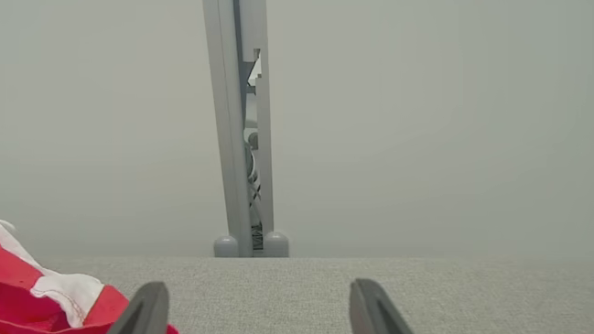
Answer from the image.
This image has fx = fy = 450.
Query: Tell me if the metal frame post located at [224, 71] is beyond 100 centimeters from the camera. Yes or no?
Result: No.
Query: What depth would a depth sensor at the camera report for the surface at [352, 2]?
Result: 58.2 centimeters.
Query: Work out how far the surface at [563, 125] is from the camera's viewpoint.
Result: 61.9 centimeters.
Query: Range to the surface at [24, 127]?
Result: 61.2 centimeters.
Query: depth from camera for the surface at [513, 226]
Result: 66.6 centimeters.
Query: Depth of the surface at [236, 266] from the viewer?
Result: 38.2 centimeters.
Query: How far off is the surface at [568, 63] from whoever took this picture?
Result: 59.7 centimeters.
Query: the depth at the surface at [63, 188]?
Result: 64.0 centimeters.
